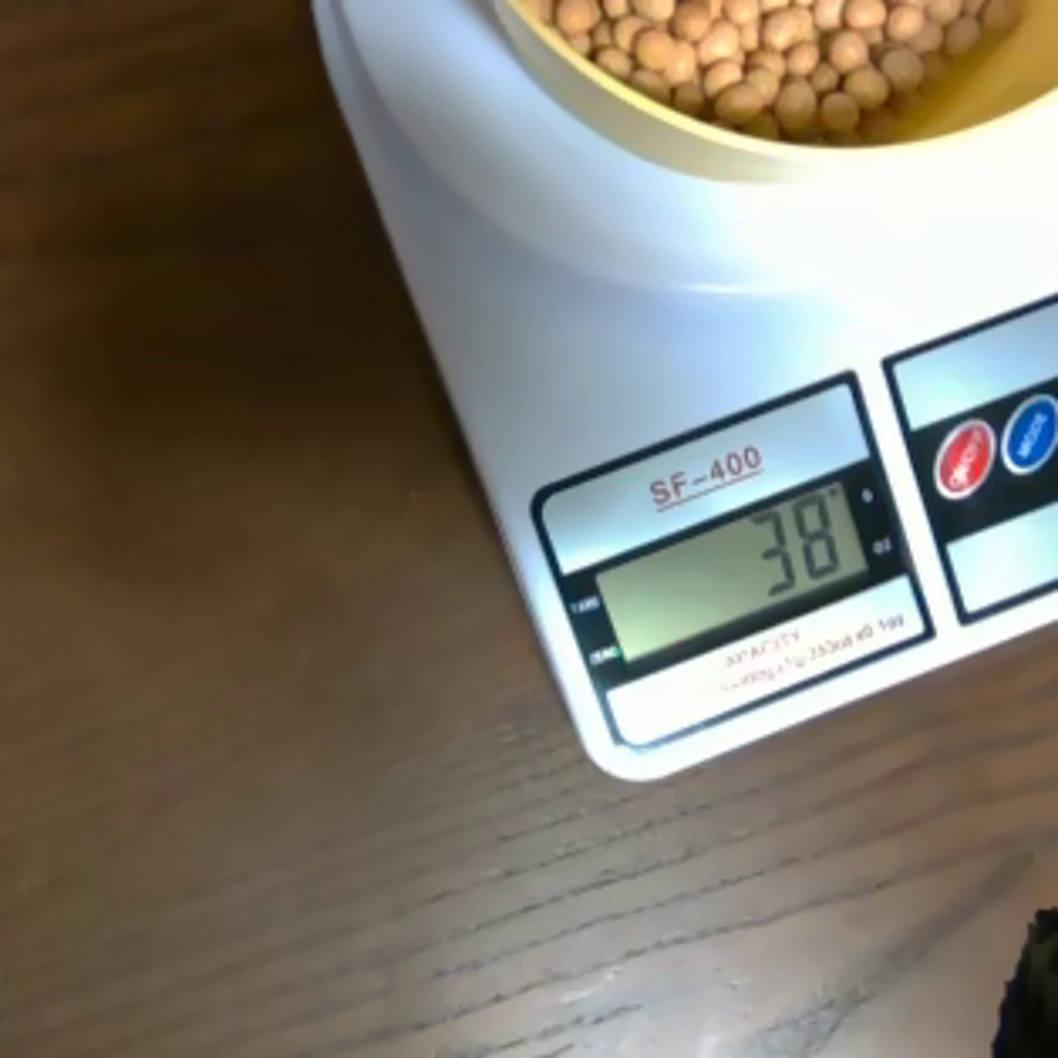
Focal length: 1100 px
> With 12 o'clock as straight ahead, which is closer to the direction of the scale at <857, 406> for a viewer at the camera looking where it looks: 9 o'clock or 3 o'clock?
3 o'clock
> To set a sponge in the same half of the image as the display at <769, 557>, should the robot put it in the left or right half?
right
